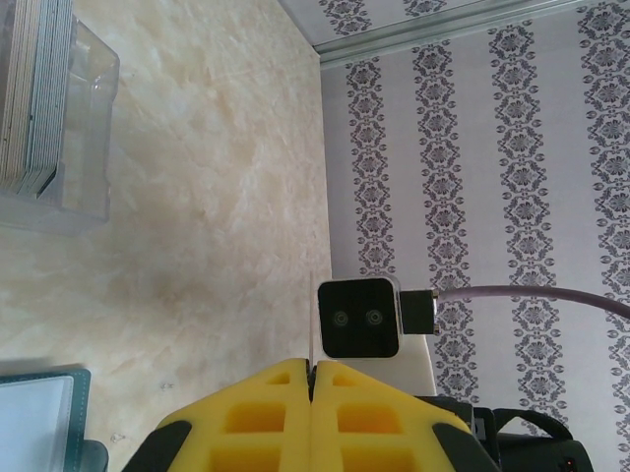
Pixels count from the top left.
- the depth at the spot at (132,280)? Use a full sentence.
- The spot at (132,280) lies at roughly 0.285 meters from the camera.
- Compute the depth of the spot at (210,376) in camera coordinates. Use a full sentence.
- The range from the camera to the spot at (210,376) is 0.361 meters.
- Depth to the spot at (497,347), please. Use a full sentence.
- The spot at (497,347) has a depth from the camera of 0.671 meters.
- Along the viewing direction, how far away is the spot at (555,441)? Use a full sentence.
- The scene depth at the spot at (555,441) is 0.221 meters.
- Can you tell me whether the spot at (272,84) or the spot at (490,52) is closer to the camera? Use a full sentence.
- In the depth comparison of the spot at (272,84) and the spot at (490,52), the closer one is the spot at (272,84).
